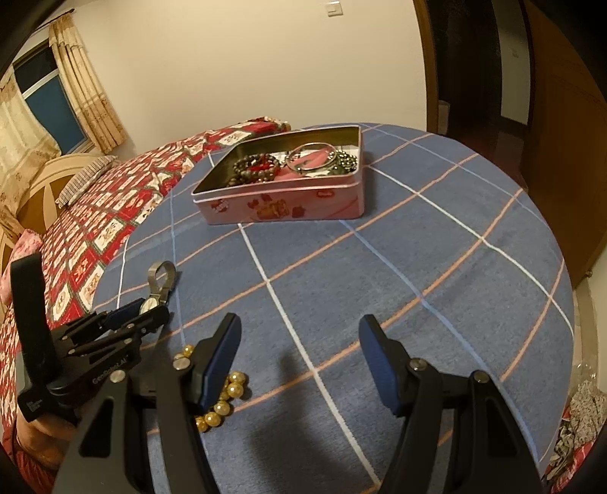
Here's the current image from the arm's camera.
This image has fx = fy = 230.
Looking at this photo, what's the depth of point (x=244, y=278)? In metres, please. Point (x=244, y=278) has a depth from the camera of 0.205 m.
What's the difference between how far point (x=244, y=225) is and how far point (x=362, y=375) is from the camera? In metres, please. From the camera, point (x=244, y=225) is more distant than point (x=362, y=375) by 0.132 m.
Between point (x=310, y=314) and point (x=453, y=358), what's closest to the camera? Of point (x=310, y=314) and point (x=453, y=358), the lower depth value goes to point (x=453, y=358).
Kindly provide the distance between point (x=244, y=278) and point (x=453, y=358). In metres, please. Going straight from point (x=244, y=278) to point (x=453, y=358) covers 0.178 m.
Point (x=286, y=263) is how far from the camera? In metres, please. The depth at point (x=286, y=263) is 0.205 m.
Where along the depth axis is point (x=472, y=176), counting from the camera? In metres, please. The depth of point (x=472, y=176) is 0.209 m.
